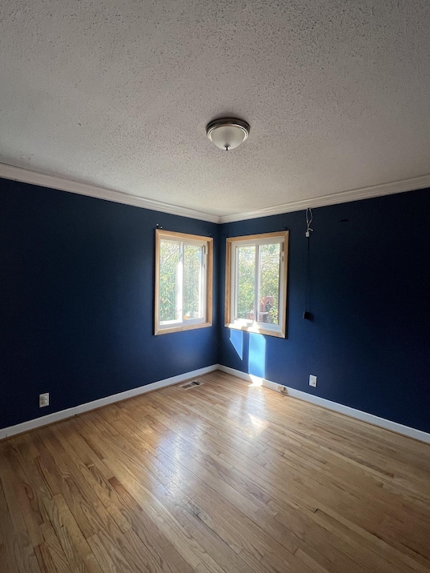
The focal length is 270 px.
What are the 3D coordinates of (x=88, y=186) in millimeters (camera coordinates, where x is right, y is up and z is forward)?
(-1377, 1076, 2916)

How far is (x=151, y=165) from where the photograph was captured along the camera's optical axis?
2387 millimetres

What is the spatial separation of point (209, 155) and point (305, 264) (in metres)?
1.91

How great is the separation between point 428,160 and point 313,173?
0.87m

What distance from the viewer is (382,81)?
4.43 feet

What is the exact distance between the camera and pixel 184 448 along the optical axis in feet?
7.76

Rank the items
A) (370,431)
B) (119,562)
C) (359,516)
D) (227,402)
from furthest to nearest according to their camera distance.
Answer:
(227,402)
(370,431)
(359,516)
(119,562)

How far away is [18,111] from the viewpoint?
160 centimetres

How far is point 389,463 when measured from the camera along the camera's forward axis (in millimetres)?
2283

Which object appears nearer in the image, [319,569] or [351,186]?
[319,569]

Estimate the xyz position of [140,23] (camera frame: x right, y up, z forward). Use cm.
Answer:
(-29, 101, 105)

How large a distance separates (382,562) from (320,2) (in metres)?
2.56

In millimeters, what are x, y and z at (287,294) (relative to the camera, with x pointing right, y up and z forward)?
(943, -106, 3620)

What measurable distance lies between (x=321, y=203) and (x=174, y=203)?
6.08 ft

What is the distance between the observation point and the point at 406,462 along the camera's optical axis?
90.6 inches

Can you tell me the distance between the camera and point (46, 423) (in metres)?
2.66

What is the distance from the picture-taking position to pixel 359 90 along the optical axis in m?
1.41

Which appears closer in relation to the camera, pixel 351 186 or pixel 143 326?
pixel 351 186

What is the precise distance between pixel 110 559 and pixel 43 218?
272 centimetres

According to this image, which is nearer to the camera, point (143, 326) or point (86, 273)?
point (86, 273)

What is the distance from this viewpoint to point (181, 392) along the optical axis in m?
3.58

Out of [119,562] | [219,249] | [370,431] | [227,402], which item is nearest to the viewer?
[119,562]

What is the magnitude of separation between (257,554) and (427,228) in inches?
115
